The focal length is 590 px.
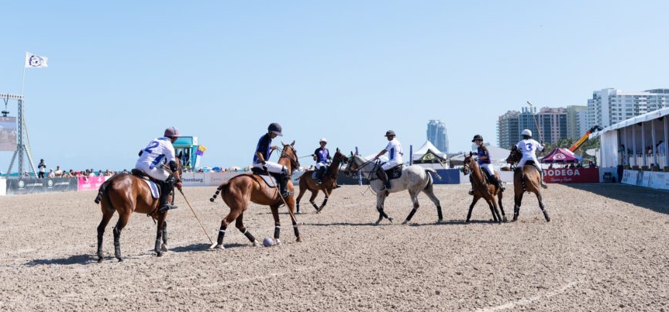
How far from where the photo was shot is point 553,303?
6.43 m

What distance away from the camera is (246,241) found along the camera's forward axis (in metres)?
11.6

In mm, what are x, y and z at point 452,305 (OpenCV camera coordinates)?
(1262, 1606, 6362)

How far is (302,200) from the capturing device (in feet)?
78.2

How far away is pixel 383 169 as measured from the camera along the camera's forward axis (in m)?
14.5

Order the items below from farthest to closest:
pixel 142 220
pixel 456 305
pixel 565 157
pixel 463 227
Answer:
1. pixel 565 157
2. pixel 142 220
3. pixel 463 227
4. pixel 456 305

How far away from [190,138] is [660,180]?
41.3 meters

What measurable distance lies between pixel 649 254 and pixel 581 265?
5.34 feet

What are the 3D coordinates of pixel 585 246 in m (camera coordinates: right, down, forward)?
(4.36, 1.58, 10.38)

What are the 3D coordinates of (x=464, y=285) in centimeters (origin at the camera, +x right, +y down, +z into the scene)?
(160, 159, 731)

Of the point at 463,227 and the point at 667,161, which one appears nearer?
the point at 463,227

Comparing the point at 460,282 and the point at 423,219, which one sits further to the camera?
the point at 423,219

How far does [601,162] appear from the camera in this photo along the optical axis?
166 feet

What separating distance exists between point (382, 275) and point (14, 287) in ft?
15.7

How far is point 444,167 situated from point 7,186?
2878 centimetres

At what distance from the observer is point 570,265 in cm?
856

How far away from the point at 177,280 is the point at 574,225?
31.3 feet

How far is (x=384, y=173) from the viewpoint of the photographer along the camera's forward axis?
14495 millimetres

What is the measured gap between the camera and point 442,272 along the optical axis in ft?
26.5

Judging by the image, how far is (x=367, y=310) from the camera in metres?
6.15

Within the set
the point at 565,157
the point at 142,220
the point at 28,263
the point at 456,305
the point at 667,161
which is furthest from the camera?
the point at 565,157

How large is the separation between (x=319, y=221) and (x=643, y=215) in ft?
27.9
